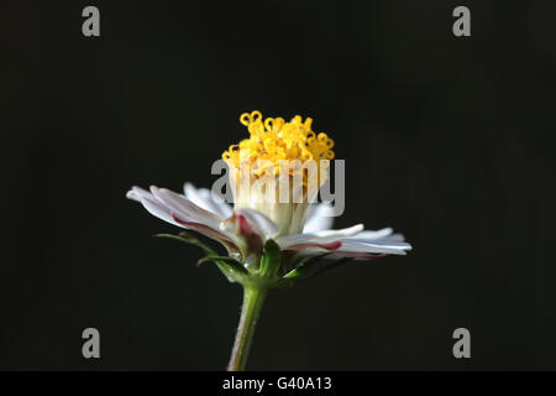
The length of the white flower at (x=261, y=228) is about 1.1 in.
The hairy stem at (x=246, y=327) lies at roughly 3.8 in from the camera.
